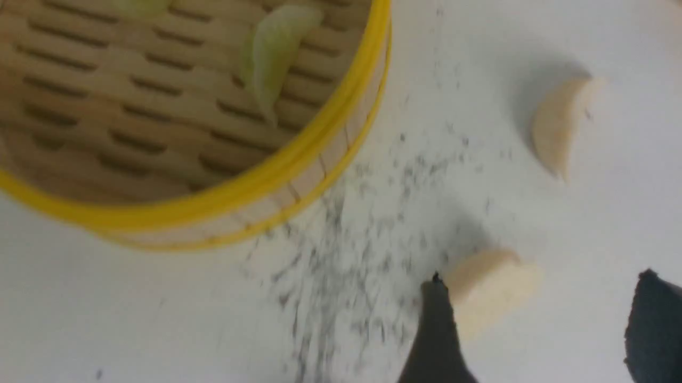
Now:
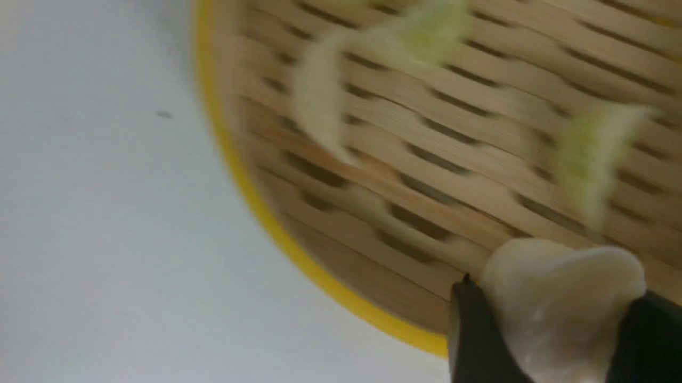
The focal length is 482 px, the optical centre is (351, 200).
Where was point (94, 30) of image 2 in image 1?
out of view
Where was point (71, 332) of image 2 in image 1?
out of view
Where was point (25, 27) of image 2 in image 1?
out of view
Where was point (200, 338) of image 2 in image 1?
out of view
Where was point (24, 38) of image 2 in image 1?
out of view
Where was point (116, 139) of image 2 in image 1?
out of view
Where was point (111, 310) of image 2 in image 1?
out of view
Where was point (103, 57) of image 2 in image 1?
out of view
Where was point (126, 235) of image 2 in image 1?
out of view
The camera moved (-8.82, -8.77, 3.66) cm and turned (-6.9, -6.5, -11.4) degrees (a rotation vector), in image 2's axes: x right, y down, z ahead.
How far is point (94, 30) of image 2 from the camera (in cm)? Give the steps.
Same point in image 1: out of view, so can't triangulate
Depth by eye ≈ 27.8 cm
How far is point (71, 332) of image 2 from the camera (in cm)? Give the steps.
Same point in image 1: out of view, so can't triangulate
Depth by eye ≈ 25.6 cm
